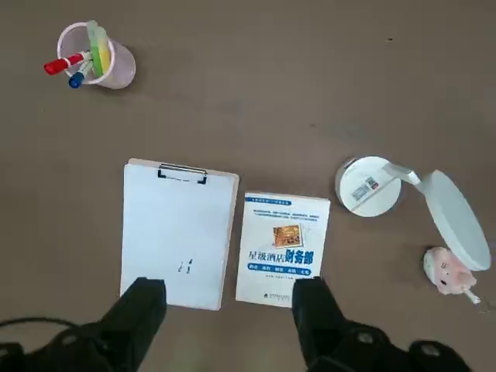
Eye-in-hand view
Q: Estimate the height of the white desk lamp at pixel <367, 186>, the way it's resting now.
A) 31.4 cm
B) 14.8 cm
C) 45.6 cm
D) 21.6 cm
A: A
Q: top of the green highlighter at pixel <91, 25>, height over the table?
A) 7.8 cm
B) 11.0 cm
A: B
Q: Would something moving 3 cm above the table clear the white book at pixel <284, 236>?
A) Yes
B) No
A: A
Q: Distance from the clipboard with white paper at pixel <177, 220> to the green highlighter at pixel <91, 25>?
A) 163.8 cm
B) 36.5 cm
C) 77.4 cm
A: B
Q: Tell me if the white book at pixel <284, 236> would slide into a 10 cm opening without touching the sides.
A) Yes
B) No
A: B
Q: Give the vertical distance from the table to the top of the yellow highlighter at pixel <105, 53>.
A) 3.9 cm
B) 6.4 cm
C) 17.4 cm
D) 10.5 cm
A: D
